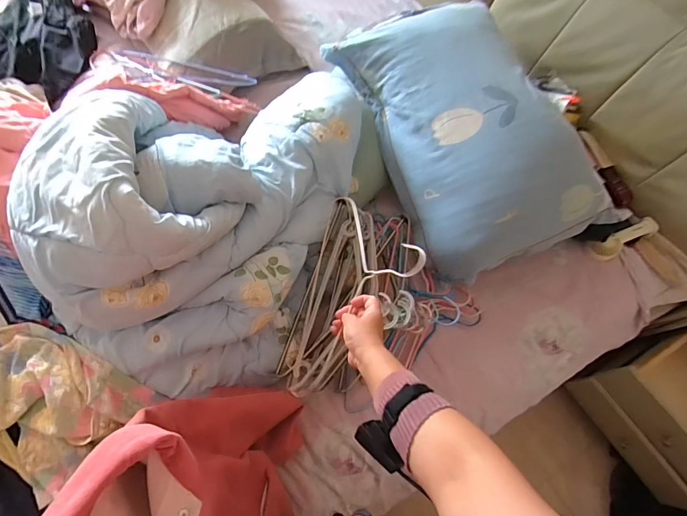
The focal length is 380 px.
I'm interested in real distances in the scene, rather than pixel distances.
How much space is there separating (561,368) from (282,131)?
2.789 feet

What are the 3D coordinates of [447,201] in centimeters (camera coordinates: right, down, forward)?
(21.8, -11.6, 86.0)

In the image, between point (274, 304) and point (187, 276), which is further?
point (274, 304)

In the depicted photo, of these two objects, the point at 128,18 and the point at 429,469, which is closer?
the point at 429,469

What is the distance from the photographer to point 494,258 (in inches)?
34.93

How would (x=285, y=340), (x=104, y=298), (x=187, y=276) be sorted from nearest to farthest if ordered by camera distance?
(x=104, y=298) → (x=187, y=276) → (x=285, y=340)

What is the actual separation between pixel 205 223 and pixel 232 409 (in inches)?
12.71

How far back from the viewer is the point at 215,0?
1.073m

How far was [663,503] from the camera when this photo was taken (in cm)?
107.8

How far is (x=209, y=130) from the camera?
36.37 inches

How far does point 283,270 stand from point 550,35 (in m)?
0.921

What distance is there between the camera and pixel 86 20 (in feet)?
3.774

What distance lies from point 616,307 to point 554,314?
0.186 m

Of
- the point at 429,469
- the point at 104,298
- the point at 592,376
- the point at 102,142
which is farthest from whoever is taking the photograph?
the point at 592,376

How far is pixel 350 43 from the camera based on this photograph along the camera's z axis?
0.972 metres

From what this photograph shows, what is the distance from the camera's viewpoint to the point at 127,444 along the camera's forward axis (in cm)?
37.1

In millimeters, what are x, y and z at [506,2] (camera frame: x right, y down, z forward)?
(429, -675, 1124)

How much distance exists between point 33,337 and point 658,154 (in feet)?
4.685

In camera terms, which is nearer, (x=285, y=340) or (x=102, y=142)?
(x=102, y=142)

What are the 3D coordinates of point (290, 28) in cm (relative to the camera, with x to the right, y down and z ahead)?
(-17.3, -70.9, 124.3)

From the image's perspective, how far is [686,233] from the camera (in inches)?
45.15

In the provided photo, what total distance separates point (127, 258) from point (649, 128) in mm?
1147

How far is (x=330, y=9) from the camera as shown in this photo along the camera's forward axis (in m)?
1.287
